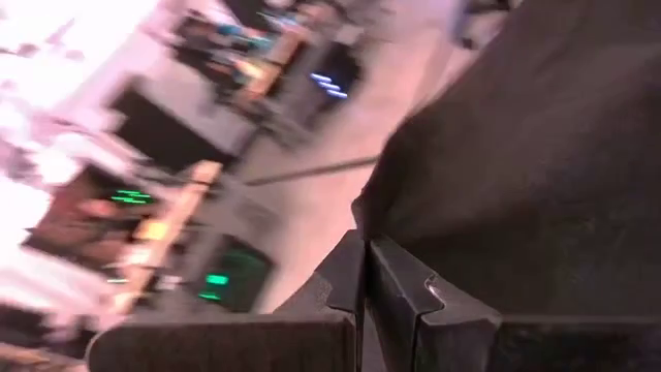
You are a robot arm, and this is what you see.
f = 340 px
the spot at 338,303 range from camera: 62 mm
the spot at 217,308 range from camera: 2610 mm
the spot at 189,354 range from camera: 36 mm
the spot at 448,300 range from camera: 63 mm
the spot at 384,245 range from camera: 92 mm
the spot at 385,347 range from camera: 81 mm
